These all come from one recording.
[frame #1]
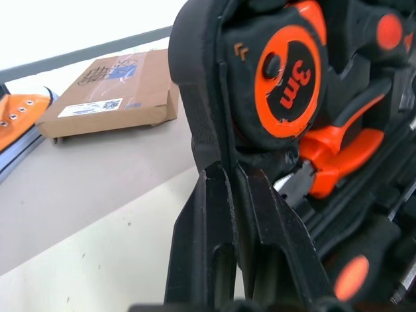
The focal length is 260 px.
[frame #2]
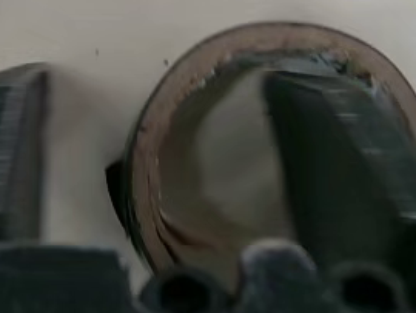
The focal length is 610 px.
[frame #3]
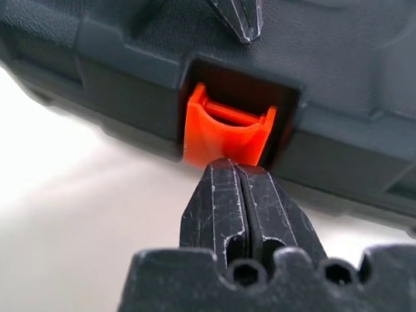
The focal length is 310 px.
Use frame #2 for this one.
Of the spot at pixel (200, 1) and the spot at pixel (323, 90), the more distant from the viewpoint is the spot at pixel (200, 1).
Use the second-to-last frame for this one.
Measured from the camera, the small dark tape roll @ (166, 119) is 10.7 cm away.
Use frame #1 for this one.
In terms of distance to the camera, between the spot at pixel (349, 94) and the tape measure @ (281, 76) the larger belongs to the spot at pixel (349, 94).
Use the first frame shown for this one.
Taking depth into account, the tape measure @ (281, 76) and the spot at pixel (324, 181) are 6.9 cm apart.
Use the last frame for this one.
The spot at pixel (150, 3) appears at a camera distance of 10.1 cm.
